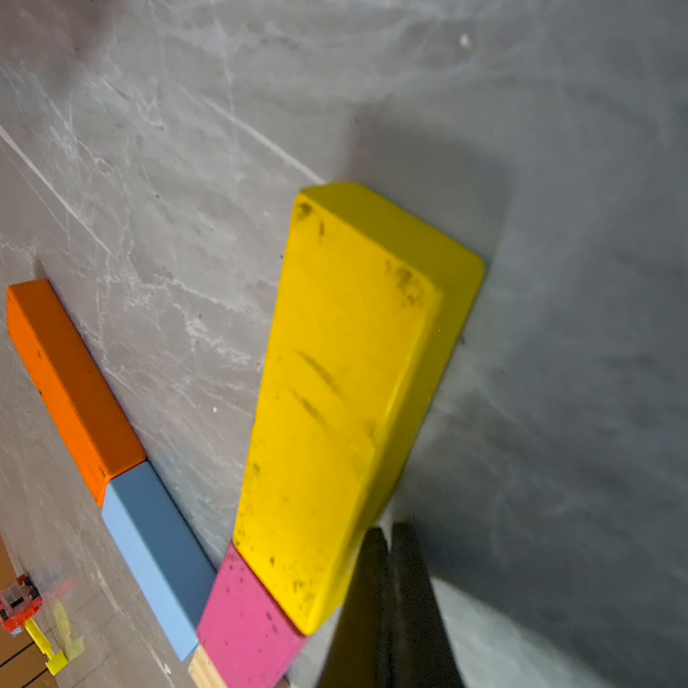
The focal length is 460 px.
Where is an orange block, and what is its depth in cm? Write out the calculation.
Location: (81, 404)
Opposite edges: (14, 285), (119, 474)
Size in the image = √((119 - 14)² + (474 - 285)²) = 216 px
Actual size ≈ 8.7 cm
Depth = focal length × actual size / size in the image = 460 × 8.7 / 216 = 18.5 cm
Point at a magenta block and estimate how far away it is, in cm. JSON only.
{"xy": [249, 636], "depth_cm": 12.1}
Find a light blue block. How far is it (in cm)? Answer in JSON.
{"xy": [154, 537], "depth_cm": 16.0}
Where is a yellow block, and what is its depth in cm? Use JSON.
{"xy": [376, 282], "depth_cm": 6.7}
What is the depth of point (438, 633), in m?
0.067
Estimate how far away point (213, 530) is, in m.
0.156
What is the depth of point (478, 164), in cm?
6.9
